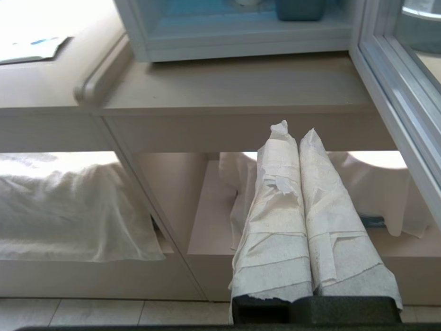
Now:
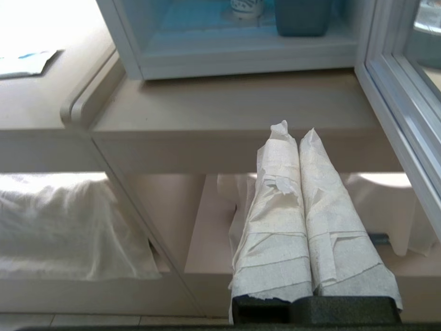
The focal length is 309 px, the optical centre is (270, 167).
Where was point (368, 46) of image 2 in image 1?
[361, 28]
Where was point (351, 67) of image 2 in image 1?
[346, 50]
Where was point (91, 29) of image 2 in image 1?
[101, 13]
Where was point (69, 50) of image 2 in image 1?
[79, 36]
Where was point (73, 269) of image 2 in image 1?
[80, 251]
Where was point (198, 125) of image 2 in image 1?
[203, 102]
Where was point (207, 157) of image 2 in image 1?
[211, 134]
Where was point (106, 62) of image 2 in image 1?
[116, 46]
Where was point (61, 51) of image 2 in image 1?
[71, 38]
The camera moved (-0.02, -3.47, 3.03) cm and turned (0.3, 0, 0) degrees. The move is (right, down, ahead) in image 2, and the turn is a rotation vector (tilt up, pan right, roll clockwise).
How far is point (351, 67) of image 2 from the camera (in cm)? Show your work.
Match in image 1: (346, 50)
Lens distortion: small
With the camera's turn undone = (346, 50) rotated by (-0.3, 0, 0) degrees = (346, 52)
Shift in y = 52 - 67 = -15 px
Pixels from centre = 52 - 167 = -115 px
Depth = (focal length · move down - pixels from centre · move ahead) / shift = (309 · (-3.47) - (-115) · 3.03) / (-15) = (-1072.23 - (-348.45)) / (-15) = -723.78 / (-15) = 48.3 cm
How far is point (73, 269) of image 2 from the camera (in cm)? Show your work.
Match in image 1: (80, 251)
Lens distortion: small
With the camera's turn undone = (80, 251) rotated by (-0.3, 0, 0) degrees = (80, 253)
Shift in y = 253 - 269 = -16 px
Pixels from centre = 253 - 167 = 86 px
Depth = (focal length · move down - pixels from centre · move ahead) / shift = (309 · (-3.47) - 86 · 3.03) / (-16) = (-1072.23 - 260.58) / (-16) = -1332.81 / (-16) = 83.3 cm
